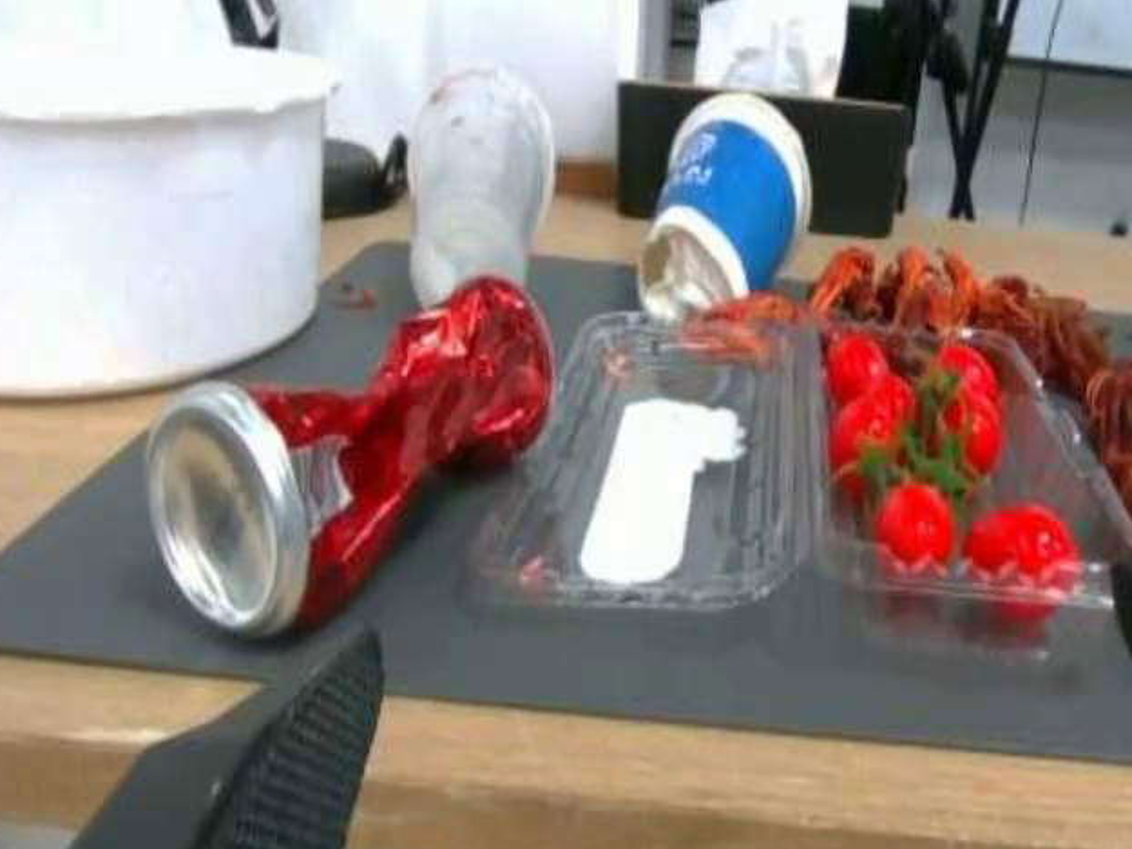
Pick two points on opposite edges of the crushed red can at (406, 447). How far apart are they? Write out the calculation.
Physical size ≈ 14.0 cm
Opposite edges: (158, 540), (551, 393)
Size in the image = sqrt((551 - 158)^2 + (540 - 393)^2) = 420 px
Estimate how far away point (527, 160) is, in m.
0.498
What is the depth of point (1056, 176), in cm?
266.8
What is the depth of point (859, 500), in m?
0.329
